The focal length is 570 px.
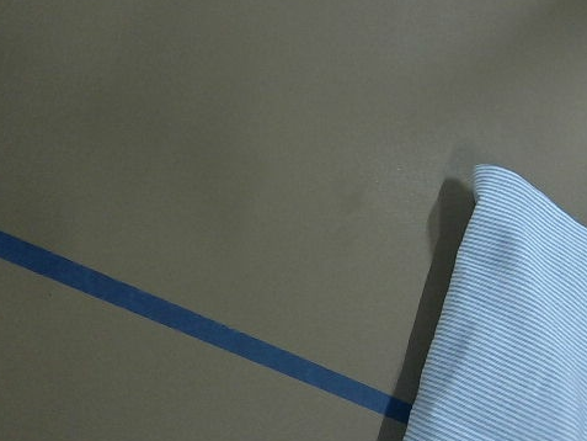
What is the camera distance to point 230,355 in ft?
0.86

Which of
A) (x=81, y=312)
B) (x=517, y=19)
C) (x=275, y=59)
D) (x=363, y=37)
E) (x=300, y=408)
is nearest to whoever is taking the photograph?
(x=81, y=312)

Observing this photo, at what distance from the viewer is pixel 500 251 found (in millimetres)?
303

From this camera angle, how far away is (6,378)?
0.23m

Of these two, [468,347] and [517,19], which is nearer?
[468,347]

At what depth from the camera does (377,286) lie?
0.963 feet

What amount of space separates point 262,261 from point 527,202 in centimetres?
15.2

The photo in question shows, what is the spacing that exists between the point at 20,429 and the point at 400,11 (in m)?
0.28

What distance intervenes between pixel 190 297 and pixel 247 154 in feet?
0.24

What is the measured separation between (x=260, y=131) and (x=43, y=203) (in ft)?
0.34

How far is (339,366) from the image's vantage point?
279 mm

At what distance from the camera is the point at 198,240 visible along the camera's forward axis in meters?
0.26

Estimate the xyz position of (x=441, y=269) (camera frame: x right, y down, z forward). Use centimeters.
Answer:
(8.1, 2.7, 31.1)

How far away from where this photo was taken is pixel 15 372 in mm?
233

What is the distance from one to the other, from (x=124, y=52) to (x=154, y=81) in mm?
18

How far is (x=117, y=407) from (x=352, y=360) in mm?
110

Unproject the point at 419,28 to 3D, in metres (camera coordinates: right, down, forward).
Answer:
(0.073, -0.112, 0.328)

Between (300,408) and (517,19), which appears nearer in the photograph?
(300,408)

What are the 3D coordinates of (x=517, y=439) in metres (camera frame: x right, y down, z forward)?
(0.113, 0.110, 0.287)

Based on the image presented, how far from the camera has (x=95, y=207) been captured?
0.25 m

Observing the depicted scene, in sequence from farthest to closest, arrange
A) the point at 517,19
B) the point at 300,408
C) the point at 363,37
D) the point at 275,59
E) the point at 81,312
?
the point at 517,19 → the point at 363,37 → the point at 275,59 → the point at 300,408 → the point at 81,312

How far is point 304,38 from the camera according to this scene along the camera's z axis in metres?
0.30

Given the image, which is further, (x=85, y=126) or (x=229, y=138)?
(x=229, y=138)
